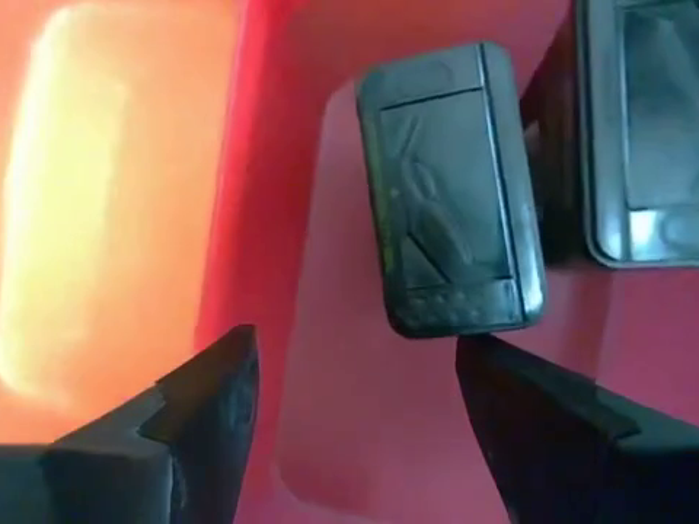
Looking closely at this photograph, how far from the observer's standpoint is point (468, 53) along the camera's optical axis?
92mm

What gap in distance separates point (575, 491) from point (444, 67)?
0.076 metres

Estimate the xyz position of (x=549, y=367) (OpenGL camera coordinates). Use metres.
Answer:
(0.035, -0.018, -0.085)

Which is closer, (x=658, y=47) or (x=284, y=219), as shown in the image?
(x=658, y=47)

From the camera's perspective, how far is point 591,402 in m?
0.071

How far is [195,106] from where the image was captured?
19.4 cm

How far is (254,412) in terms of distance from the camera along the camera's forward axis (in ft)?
0.311

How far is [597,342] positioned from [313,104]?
130mm

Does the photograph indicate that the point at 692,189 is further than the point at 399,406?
No

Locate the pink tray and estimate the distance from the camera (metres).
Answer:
(660, 335), 0.165 metres

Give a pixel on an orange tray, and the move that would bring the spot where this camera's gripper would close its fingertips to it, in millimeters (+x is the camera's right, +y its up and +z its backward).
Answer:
[108,188], offset (-109, 52, -91)

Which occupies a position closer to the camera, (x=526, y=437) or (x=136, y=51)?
(x=526, y=437)

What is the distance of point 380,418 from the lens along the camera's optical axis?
176mm

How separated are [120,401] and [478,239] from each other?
0.561ft

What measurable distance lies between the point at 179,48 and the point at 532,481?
0.200 meters

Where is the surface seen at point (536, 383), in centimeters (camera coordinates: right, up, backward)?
(3.0, -2.0, -7.8)

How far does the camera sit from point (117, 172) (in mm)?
200

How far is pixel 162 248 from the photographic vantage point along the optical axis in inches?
7.66

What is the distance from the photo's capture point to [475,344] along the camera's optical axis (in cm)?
9.9
